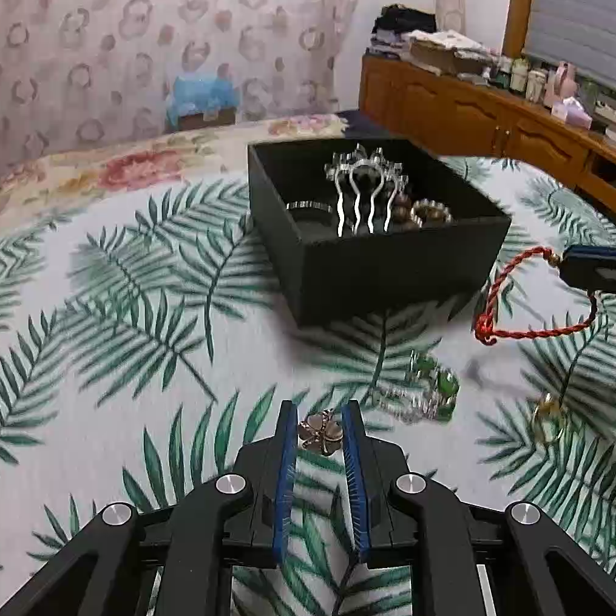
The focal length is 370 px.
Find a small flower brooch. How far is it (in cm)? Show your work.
Position in the image: (320, 433)
Edge pixels: (314, 414), (328, 456)
Size in pixels = √((328 − 314)² + (456 − 414)²) = 44 px
Physical size ≈ 1.6 cm
Distance = focal length × physical size ÷ size in pixels = 370 × 1.6 ÷ 44 = 13.5 cm
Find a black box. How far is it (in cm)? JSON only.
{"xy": [382, 265], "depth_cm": 18.1}
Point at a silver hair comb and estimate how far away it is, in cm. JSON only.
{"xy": [364, 192], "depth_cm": 26.5}
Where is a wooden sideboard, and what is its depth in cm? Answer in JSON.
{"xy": [504, 125], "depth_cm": 123.9}
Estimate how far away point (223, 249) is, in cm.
24.0
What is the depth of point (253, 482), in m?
0.077
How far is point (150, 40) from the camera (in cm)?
134.9
